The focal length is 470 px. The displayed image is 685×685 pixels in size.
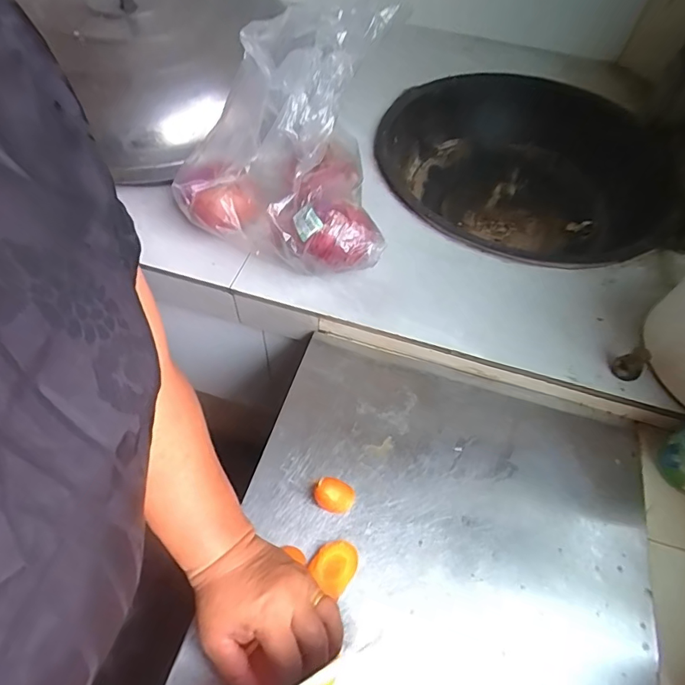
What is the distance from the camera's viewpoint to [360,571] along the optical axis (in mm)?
429

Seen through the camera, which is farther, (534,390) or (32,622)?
(534,390)

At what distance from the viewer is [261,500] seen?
462 mm

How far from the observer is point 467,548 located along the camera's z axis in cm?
44.7

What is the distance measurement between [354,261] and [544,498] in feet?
1.046

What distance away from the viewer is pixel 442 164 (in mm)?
880

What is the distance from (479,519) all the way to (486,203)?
2.005 feet

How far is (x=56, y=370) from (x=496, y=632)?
41.5 centimetres

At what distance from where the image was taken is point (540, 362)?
520 millimetres

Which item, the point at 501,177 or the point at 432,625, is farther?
the point at 501,177

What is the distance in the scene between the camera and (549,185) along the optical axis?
887 millimetres

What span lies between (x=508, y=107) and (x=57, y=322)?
83.8 cm

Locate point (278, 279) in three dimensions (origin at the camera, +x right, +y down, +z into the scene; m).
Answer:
(-0.078, -0.077, 0.579)

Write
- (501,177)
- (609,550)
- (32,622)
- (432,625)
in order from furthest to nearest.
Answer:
1. (501,177)
2. (609,550)
3. (432,625)
4. (32,622)

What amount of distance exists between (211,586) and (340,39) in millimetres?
554

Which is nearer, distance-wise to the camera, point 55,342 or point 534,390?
point 55,342

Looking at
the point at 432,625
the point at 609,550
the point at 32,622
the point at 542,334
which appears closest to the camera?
the point at 32,622

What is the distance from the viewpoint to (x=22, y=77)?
0.163 meters

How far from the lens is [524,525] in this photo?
18.25 inches

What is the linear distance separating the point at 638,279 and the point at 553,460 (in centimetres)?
27.1

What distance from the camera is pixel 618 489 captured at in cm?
49.1

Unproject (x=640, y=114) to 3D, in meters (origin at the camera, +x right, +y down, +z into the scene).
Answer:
(0.492, -0.376, 0.784)

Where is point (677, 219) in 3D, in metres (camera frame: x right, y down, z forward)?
(0.453, -0.166, 0.642)
